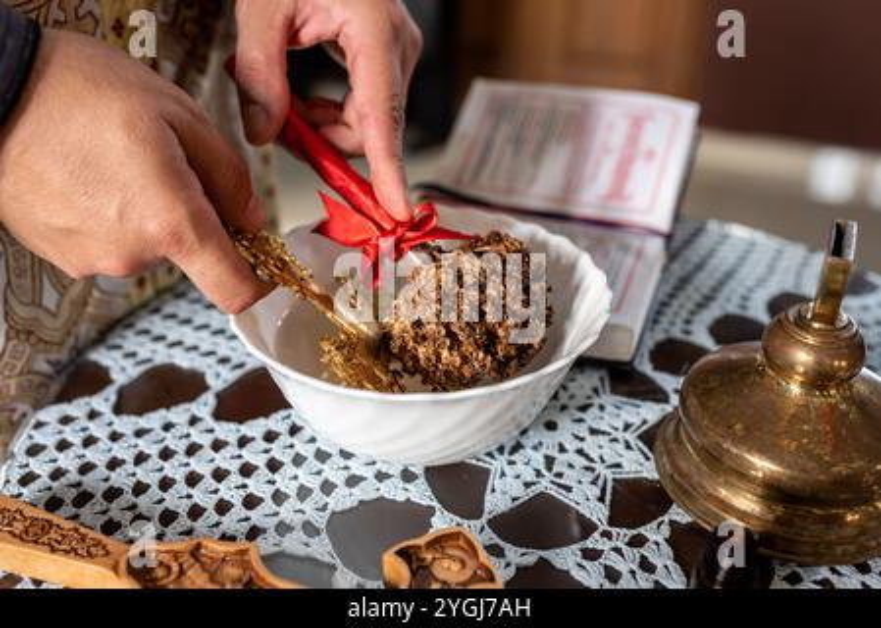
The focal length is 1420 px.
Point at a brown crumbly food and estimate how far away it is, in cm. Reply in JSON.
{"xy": [466, 334], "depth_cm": 66.0}
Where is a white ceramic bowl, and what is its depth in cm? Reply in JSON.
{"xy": [428, 413], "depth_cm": 62.9}
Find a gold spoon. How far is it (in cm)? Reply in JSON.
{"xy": [350, 336], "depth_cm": 68.2}
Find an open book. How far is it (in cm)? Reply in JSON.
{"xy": [579, 179], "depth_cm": 91.6}
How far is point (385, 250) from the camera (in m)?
0.701
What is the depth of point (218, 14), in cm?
84.7
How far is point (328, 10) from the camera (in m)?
0.744
